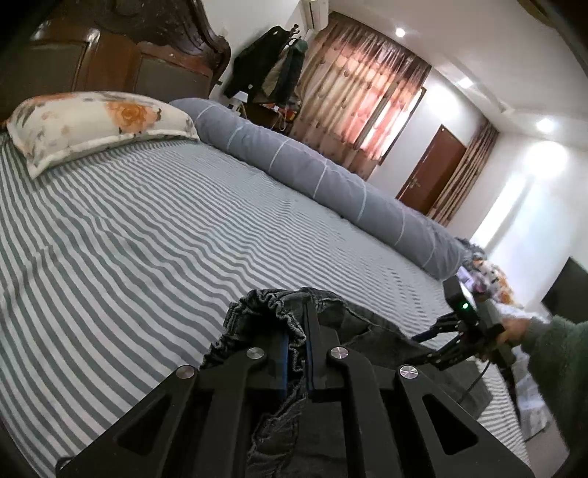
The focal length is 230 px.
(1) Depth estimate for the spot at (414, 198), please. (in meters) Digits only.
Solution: 3.16
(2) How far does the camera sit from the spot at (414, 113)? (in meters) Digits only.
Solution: 2.58
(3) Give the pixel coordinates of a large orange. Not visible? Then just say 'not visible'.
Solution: not visible
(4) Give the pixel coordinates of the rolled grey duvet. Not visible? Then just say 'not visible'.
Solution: (331, 184)
